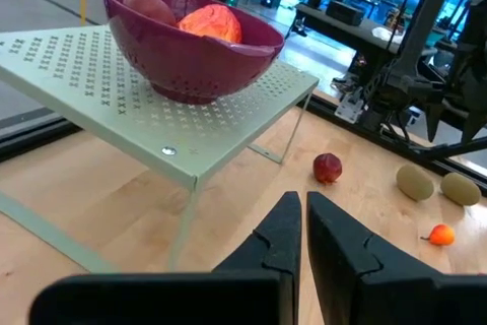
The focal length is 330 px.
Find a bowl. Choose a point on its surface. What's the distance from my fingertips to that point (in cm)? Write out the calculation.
Where the fingertips would meet: pixel (301, 203), depth ≈ 11.0 cm
Bowl: pixel (197, 67), depth ≈ 22.8 cm
Forward = object depth - fingertip depth = 22.8 - 11.0 = 11.8 cm
Right of the fingertips ≈ -6.1 cm
Down from the fingertips ≈ -7.3 cm
Distance = √(forward² + right² + down²) = √(11.8² + (-6.1)² + (-7.3)²) = 15.2 cm
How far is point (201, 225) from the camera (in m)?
0.377
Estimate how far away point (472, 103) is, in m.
0.472
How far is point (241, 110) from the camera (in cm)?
30.8
